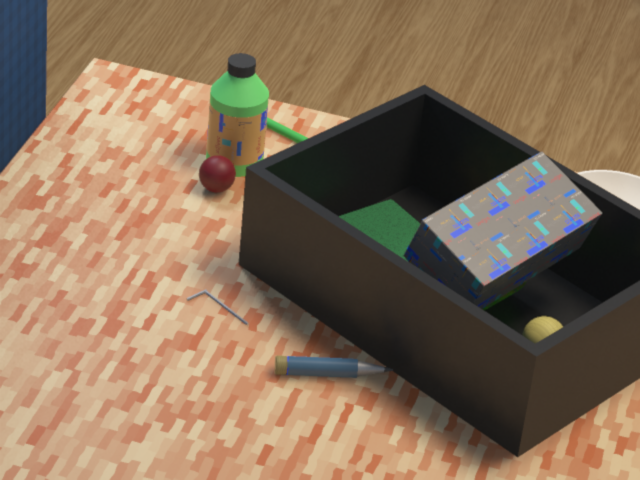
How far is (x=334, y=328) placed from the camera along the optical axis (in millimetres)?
2064

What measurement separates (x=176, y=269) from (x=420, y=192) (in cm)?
30.5

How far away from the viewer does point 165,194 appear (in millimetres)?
2233

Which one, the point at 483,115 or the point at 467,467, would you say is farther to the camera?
the point at 483,115

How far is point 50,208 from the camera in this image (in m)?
2.194

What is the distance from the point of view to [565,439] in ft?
6.436

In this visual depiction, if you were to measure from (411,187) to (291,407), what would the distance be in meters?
0.400

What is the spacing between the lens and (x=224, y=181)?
7.287ft

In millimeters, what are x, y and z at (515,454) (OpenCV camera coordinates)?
(181, 198, 1935)

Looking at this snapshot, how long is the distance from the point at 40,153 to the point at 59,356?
13.78 inches

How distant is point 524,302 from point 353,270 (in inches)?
8.41

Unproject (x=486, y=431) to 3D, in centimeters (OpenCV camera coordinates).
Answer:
(15.5, 17.8, 195.3)

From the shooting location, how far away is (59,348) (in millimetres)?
2007

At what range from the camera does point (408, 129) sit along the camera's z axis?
2.225 meters

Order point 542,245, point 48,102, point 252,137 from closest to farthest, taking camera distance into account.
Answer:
point 542,245 < point 252,137 < point 48,102

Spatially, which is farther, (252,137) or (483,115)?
(483,115)

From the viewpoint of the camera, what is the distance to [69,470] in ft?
6.131
